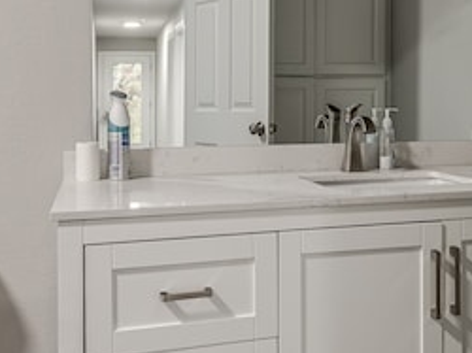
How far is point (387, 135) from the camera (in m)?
1.950
